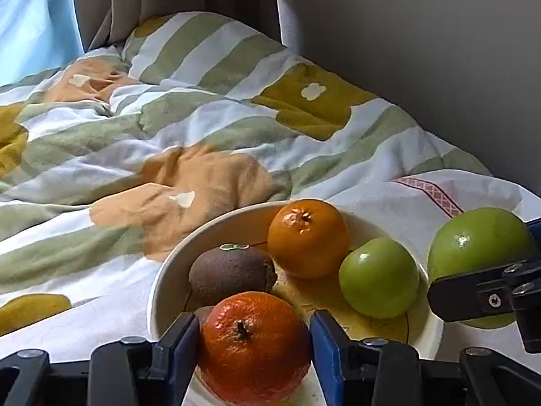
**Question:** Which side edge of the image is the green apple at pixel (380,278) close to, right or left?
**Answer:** Right.

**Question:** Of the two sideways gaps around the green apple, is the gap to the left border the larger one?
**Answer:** Yes.

